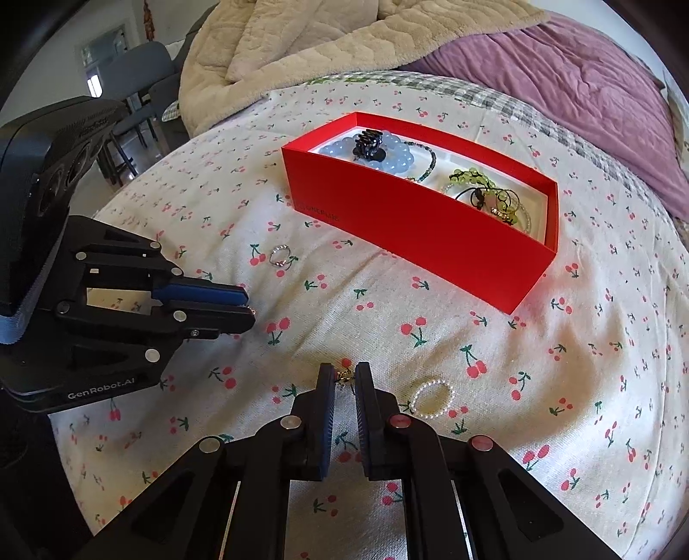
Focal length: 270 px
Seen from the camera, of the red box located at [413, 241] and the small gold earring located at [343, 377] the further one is the red box.
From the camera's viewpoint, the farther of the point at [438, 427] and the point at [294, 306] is the point at [294, 306].
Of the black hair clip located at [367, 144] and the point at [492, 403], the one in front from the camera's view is the point at [492, 403].
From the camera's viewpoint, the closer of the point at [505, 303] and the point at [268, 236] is the point at [505, 303].
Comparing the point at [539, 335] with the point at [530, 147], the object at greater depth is the point at [530, 147].
